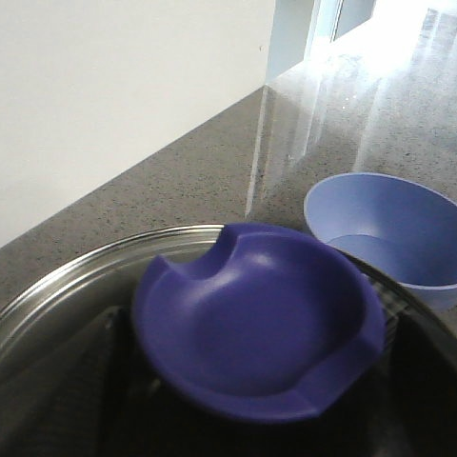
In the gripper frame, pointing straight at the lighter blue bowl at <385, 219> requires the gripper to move down.
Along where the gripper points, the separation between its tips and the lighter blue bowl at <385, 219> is 31.5 centimetres.
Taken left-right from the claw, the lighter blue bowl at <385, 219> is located 11.8 centimetres right.
